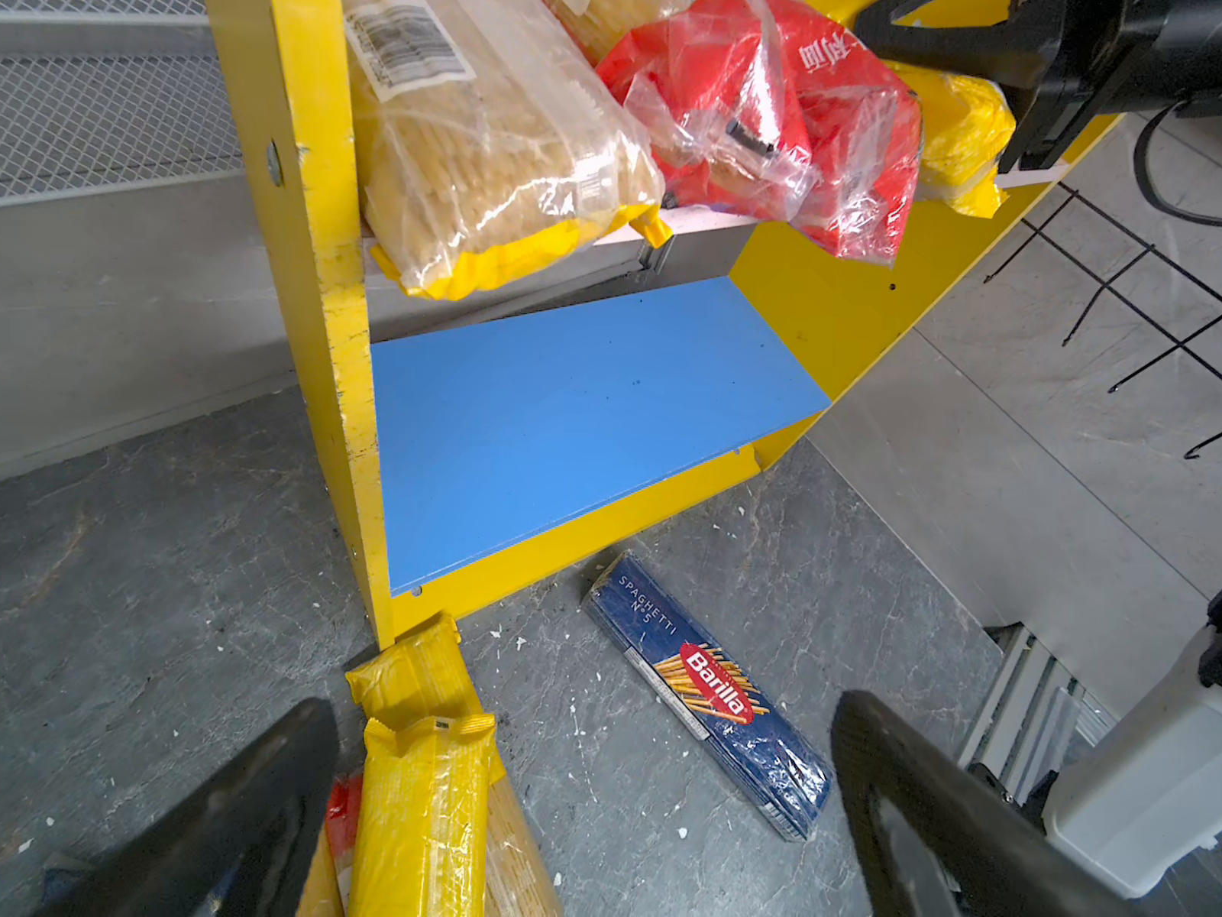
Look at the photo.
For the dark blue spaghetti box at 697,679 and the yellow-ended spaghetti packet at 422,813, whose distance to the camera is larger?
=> The dark blue spaghetti box.
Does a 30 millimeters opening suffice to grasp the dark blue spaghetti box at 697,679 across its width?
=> No.
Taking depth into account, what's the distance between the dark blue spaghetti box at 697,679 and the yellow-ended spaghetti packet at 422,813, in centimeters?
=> About 25.0 centimeters.
